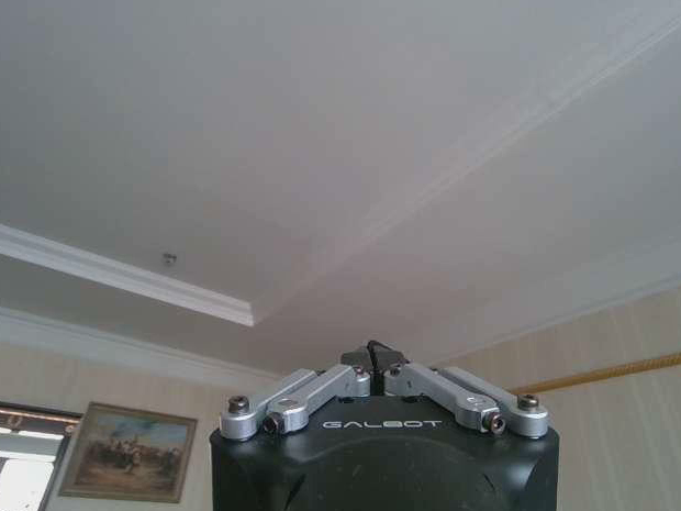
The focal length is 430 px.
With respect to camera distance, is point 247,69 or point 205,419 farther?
point 205,419

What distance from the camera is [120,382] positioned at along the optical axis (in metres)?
3.257

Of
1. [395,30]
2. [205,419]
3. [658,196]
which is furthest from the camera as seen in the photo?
[205,419]

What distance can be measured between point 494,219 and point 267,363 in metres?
2.490

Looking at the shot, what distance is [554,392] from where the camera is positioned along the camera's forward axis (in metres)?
2.097

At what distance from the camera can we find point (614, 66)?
1294 millimetres

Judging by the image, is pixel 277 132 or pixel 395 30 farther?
pixel 277 132

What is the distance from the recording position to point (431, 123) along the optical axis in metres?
1.615

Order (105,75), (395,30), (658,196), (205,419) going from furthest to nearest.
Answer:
(205,419)
(658,196)
(105,75)
(395,30)

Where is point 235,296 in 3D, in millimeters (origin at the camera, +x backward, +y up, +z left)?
(-2908, -273, 701)

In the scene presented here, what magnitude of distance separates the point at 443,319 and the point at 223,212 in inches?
60.48

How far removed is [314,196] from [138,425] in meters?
2.385

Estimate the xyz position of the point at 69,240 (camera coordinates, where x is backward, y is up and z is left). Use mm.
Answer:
(-2411, 85, 1501)

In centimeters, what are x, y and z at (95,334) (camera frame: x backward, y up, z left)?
(-325.2, -59.4, 184.1)

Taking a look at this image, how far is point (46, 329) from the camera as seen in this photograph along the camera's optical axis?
10.202 feet

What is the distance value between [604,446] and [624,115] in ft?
4.463

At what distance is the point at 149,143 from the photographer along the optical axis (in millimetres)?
1779

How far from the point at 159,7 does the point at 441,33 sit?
856 mm

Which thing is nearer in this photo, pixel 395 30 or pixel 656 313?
pixel 395 30

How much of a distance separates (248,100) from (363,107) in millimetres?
415

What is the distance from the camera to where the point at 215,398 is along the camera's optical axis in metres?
3.616

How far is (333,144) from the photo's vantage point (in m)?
1.730

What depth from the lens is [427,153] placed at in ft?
5.690
